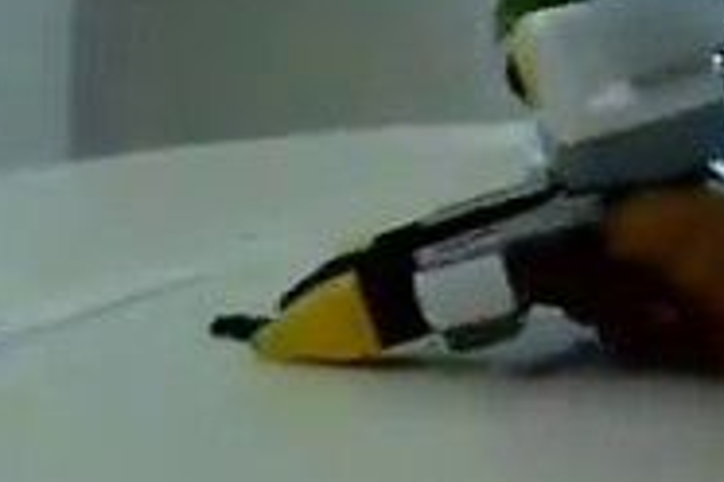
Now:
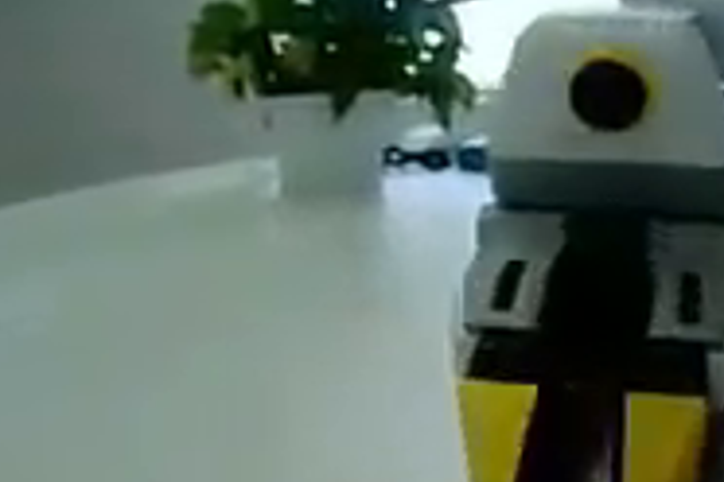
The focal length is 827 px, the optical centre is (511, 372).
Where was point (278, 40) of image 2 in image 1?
hidden
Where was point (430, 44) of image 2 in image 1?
out of view
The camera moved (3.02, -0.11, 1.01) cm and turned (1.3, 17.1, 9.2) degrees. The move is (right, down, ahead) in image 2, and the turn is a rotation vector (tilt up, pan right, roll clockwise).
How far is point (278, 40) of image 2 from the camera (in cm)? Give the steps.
In image 1: hidden, so can't triangulate
Depth ~ 94.3 cm
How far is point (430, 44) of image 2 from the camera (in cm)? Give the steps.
In image 1: out of view, so can't triangulate
Depth ~ 95.6 cm
